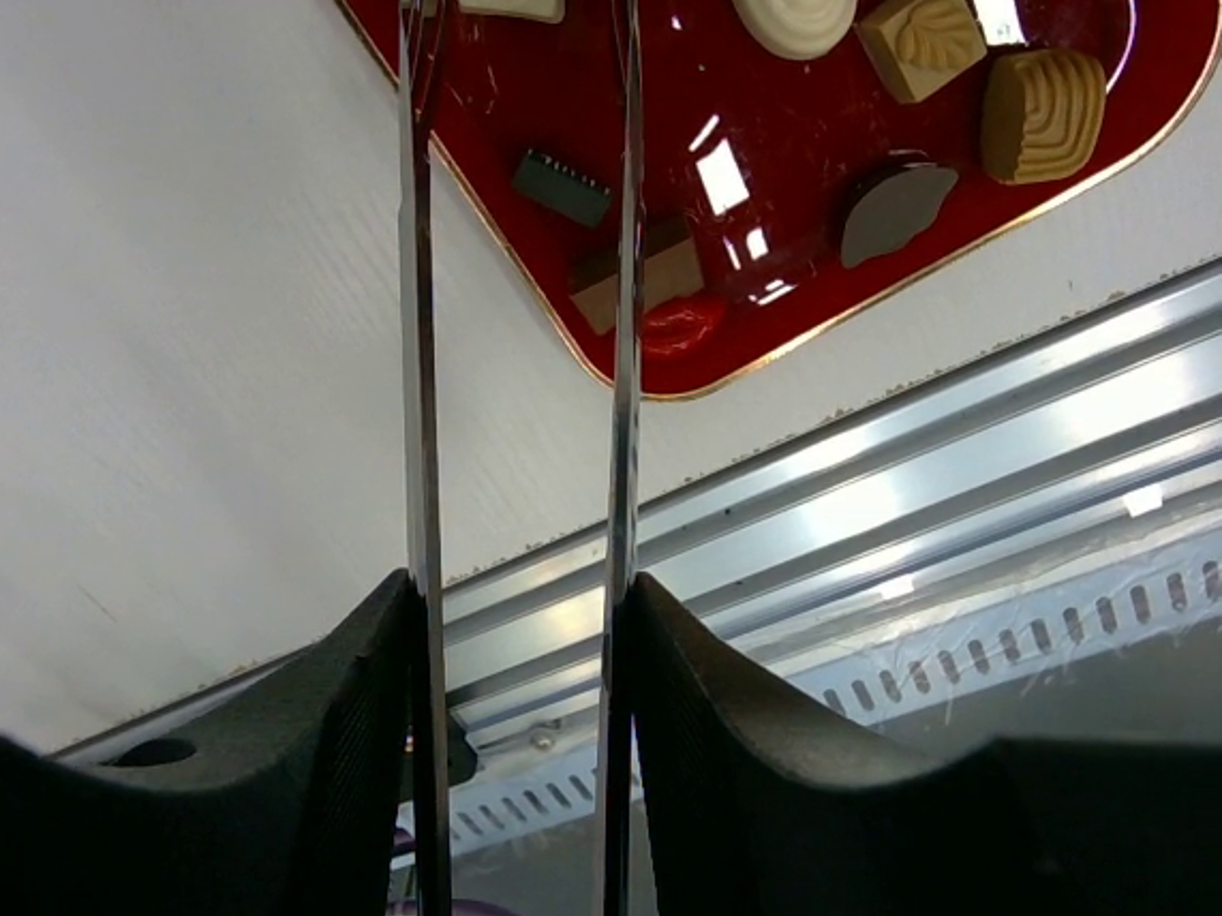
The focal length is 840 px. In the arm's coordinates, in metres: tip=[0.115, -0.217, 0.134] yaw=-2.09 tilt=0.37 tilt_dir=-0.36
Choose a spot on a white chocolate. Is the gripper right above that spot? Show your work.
White chocolate: pixel (797, 16)
Where the gripper would land: (548, 356)
Error right in the picture: about 0.058 m
Error up in the picture: about 0.092 m
Picture right, in the arm's axes = (cos(yaw), sin(yaw)) = (cos(-2.09), sin(-2.09)) = (-0.496, -0.868)
Picture up, in the arm's axes = (-sin(yaw), cos(yaw)) = (0.868, -0.496)
Move = error right * picture right + error up * picture up = 0.058 * (-0.496, -0.868) + 0.092 * (0.868, -0.496) = (0.051, -0.096) m
New position = tip + move = (0.115, -0.217) + (0.051, -0.096) = (0.166, -0.313) m
Distance to move = sqrt(0.051^2 + (-0.096)^2) = 0.109 m
Lined up (within 0.02 m)? 0.109 >= 0.02, so no
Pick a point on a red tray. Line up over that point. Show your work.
Red tray: pixel (810, 129)
Where the gripper would land: (548, 356)
Error right in the picture: about 0.068 m
Error up in the picture: about 0.066 m
Picture right, in the arm's axes = (cos(yaw), sin(yaw)) = (cos(-2.09), sin(-2.09)) = (-0.496, -0.868)
Picture up, in the arm's axes = (-sin(yaw), cos(yaw)) = (0.868, -0.496)
Move = error right * picture right + error up * picture up = 0.068 * (-0.496, -0.868) + 0.066 * (0.868, -0.496) = (0.024, -0.092) m
New position = tip + move = (0.115, -0.217) + (0.024, -0.092) = (0.139, -0.309) m
Distance to move = sqrt(0.024^2 + (-0.092)^2) = 0.095 m
Lined up before moving (within 0.02 m)? 0.095 >= 0.02, so no
